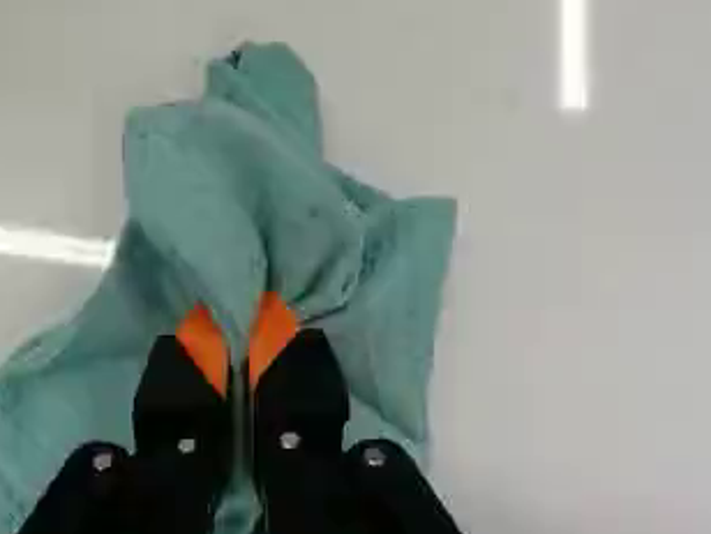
Give me the depth of the towel near x=257, y=186. Use mm. No need to be exact.
=> 196
Give me the depth of the spot at x=407, y=472. Use mm. No need to be exact.
=> 128
Give me the depth of the spot at x=259, y=63. Use mm. No need to be exact.
=> 222
Give me the depth of the spot at x=322, y=42. Use mm. No need to be exact.
=> 239
Give me the depth of the spot at x=532, y=475. Use mm. No need to be exact.
=> 225
Give me the depth of the spot at x=395, y=56. Use mm. No need to be exact.
=> 245
Would you say the spot at x=333, y=218 lies more than 400 millimeters from where the camera is? Reply YES or NO.
=> NO
Checking: how far is the towel near x=257, y=186 from the spot at x=407, y=472 (mm)? No need to be exact.
=> 110
